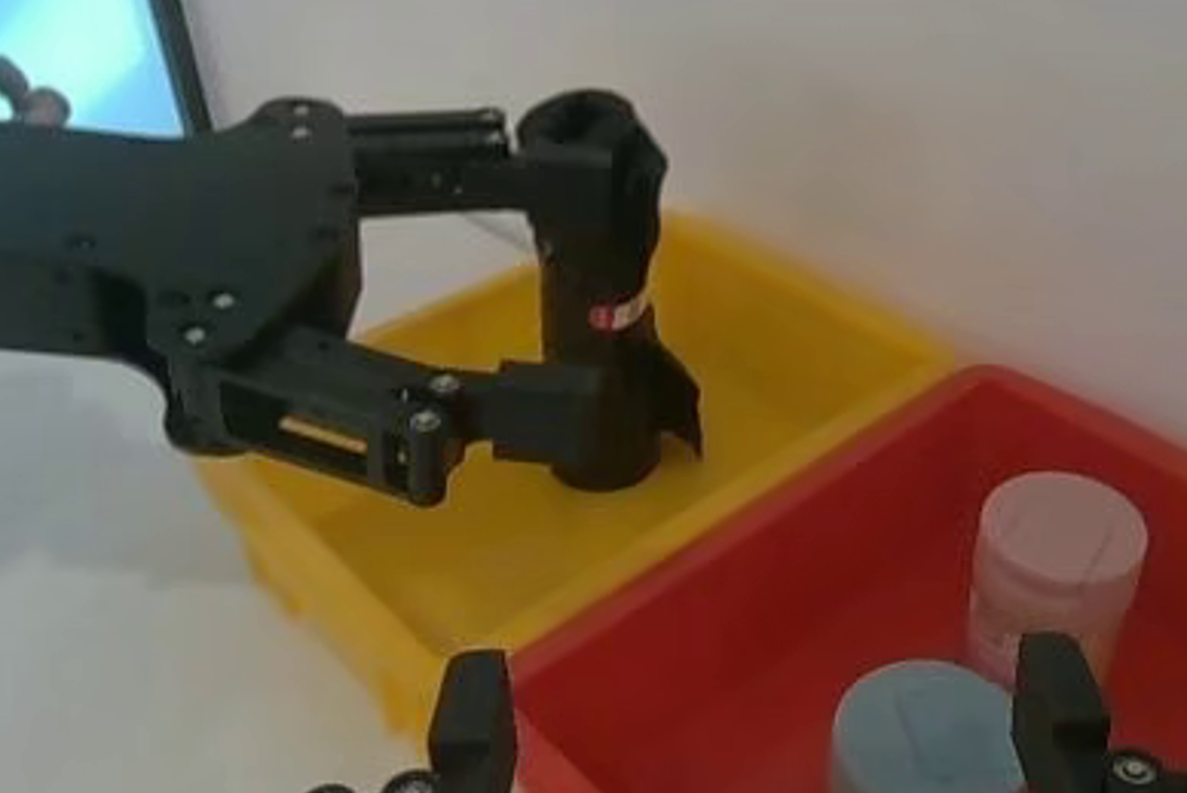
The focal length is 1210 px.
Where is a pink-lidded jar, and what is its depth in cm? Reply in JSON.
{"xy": [1060, 543], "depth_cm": 36.0}
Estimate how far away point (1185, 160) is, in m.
0.389
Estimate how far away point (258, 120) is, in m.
0.251
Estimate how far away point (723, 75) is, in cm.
51.9
